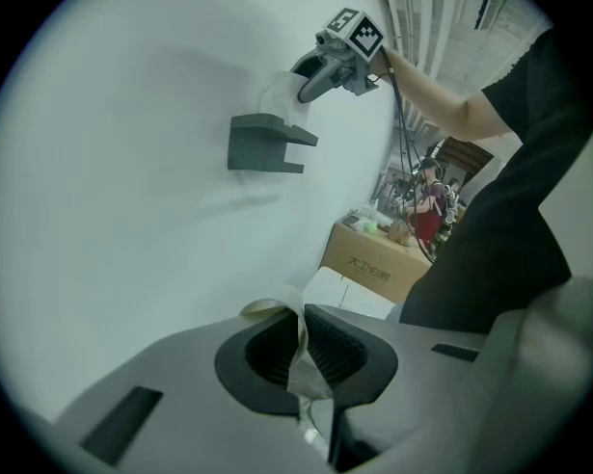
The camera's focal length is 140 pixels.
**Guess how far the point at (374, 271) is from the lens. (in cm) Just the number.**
108.2

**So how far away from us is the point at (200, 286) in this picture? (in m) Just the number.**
0.300

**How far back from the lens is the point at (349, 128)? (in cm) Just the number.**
64.5

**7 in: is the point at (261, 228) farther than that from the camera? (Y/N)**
Y

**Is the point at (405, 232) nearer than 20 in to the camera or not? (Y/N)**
N

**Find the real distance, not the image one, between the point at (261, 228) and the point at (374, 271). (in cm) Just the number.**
103.3

